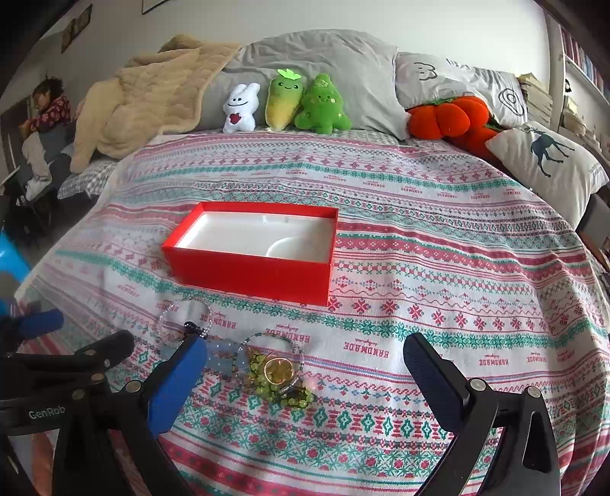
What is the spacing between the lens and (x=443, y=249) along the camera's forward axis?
27.5 centimetres

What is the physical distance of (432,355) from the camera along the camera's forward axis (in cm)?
8.1

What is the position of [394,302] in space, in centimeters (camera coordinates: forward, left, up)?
(21.8, -8.6, -3.3)

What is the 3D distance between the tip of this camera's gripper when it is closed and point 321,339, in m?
0.07

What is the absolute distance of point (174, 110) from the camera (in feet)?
2.10

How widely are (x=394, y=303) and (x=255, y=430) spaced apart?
16.7cm

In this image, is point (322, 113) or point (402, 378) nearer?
point (402, 378)

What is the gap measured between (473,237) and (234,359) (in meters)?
0.36

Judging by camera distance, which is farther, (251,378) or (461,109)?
(461,109)

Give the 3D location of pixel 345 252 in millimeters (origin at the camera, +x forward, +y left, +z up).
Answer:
(287, -48, 21)

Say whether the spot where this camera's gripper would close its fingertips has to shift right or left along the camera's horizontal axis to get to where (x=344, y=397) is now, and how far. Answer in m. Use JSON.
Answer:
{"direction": "right", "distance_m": 0.028}

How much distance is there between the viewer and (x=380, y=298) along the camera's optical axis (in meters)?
0.23

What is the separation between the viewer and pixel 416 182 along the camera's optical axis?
38.0cm

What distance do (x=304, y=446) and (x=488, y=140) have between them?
2.831 ft

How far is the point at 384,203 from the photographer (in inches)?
14.11

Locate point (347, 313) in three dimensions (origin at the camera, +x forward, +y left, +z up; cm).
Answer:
(22.2, -3.9, -4.2)

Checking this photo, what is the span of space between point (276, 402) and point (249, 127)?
71.6 centimetres

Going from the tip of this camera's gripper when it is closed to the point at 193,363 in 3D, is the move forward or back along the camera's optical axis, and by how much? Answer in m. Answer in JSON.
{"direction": "back", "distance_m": 0.041}

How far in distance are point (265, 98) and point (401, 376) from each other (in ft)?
2.54

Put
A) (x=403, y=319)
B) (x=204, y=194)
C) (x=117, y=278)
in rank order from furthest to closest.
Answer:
(x=204, y=194) → (x=117, y=278) → (x=403, y=319)

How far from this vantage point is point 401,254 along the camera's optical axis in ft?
0.88

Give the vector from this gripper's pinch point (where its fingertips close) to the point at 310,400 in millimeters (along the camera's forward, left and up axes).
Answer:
(29, -2, -63)

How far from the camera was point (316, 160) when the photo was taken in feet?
1.38

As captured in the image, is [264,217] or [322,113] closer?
[264,217]

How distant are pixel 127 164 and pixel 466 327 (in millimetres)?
924

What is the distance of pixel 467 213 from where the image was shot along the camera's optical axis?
33.1 centimetres

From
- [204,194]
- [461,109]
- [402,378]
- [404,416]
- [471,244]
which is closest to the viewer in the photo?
[404,416]
